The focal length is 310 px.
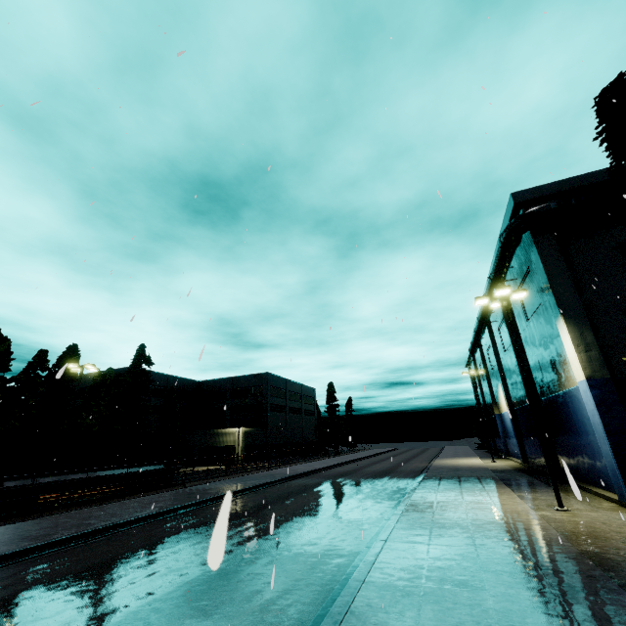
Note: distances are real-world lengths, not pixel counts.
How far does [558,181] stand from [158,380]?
58899 millimetres

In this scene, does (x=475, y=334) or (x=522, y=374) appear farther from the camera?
(x=475, y=334)

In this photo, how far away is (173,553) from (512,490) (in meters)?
17.9

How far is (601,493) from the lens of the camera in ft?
49.4

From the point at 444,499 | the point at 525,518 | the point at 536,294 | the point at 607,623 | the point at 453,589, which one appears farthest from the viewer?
the point at 536,294

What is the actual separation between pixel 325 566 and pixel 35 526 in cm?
1374

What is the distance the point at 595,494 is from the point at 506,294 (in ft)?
35.5

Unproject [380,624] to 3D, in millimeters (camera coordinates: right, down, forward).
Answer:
(1176, 5389, 5414)

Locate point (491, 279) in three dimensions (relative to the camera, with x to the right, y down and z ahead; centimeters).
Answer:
(1356, -256, 2378)

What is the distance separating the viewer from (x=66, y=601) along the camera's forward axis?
291 inches

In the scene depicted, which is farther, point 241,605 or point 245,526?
point 245,526

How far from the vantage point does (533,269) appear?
1966 centimetres

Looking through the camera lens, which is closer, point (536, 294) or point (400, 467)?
point (536, 294)

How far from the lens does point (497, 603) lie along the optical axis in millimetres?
5891

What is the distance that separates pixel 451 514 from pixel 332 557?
19.3 feet

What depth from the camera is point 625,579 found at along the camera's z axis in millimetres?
6922

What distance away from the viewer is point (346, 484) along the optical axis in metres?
23.8

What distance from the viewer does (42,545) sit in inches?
436

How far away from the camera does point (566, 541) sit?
29.5 ft

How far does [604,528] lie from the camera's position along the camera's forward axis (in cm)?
1042

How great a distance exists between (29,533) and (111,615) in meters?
9.66

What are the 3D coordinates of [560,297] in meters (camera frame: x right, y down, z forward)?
(12.69, -0.78, 16.02)

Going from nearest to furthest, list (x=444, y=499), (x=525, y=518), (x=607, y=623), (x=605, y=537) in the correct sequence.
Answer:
1. (x=607, y=623)
2. (x=605, y=537)
3. (x=525, y=518)
4. (x=444, y=499)
